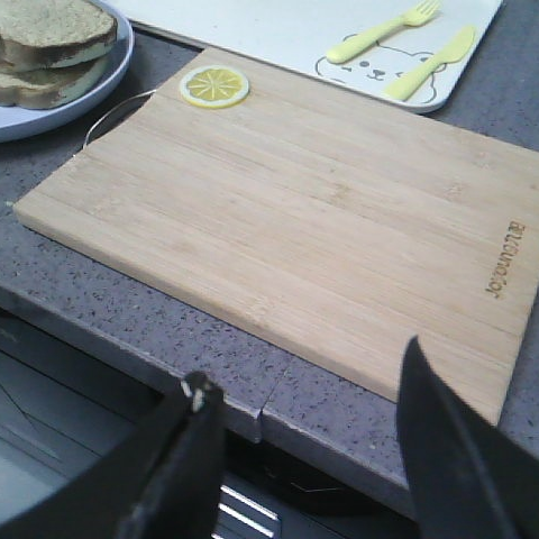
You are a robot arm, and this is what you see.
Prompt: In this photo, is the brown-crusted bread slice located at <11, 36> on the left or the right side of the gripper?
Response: Left.

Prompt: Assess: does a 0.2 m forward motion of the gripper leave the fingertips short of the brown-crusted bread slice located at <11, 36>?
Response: Yes.

